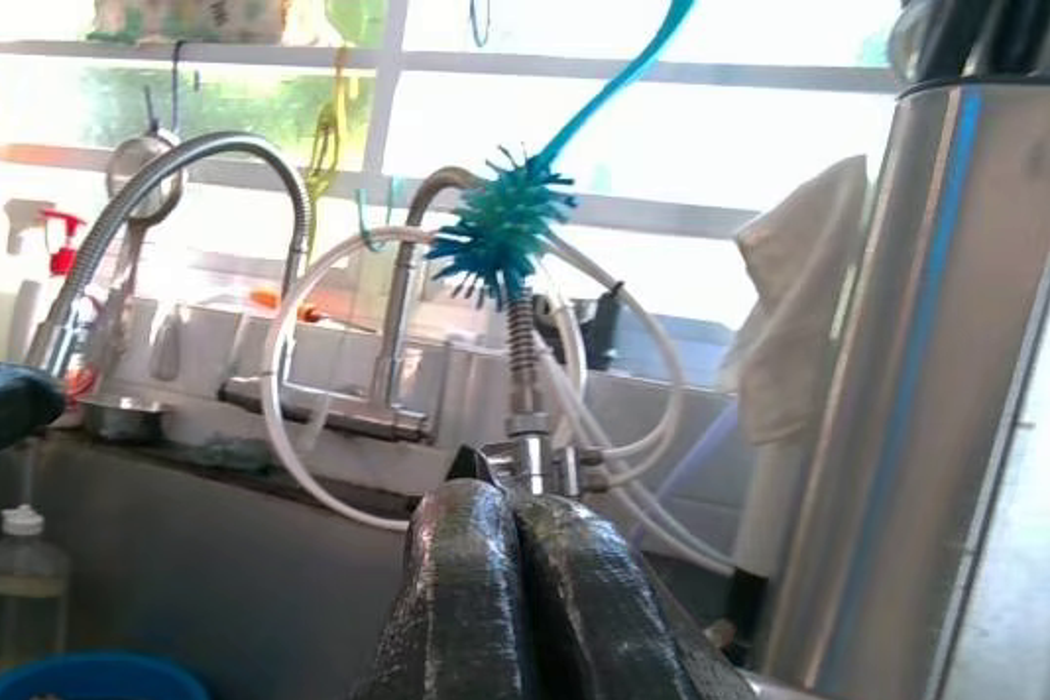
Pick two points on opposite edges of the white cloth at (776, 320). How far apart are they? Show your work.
Physical span ≈ 14.7 cm
Endpoints: (747, 437), (812, 180)
Apparent span = √((812 − 747)² + (437 − 180)²) = 265 px
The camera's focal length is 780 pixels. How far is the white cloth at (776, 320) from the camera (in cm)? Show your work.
Distance from the camera = focal length × physical span / apparent span = 780 × 14.7 / 265 = 43.3 cm
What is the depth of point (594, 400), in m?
0.596
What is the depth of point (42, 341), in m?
0.466
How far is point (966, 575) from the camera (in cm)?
25.0
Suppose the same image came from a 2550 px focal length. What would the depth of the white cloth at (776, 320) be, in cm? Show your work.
Distance from the camera = focal length × physical span / apparent span = 2550 × 14.7 / 265 = 141.5 cm
